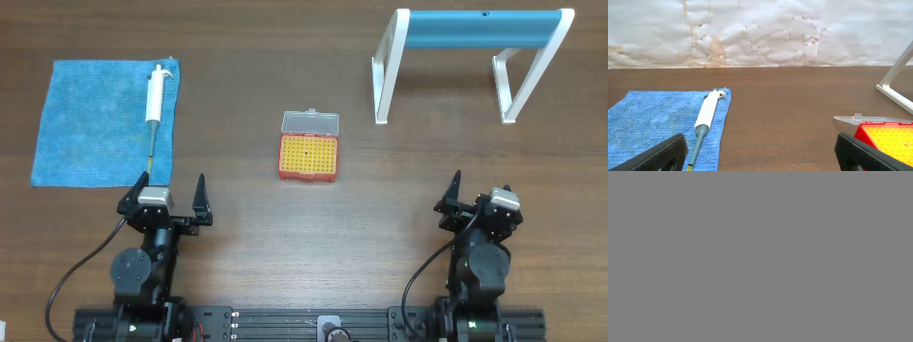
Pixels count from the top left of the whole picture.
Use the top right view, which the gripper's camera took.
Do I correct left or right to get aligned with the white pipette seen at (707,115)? left
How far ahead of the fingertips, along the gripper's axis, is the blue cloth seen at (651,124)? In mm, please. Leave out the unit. 179
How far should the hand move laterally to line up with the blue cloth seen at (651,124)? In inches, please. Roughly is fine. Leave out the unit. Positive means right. -10
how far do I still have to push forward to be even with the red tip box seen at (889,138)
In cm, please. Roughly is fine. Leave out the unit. 12
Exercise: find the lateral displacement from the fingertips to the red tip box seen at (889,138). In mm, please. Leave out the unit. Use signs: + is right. +200
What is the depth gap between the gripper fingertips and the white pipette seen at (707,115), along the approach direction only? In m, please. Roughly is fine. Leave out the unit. 0.19
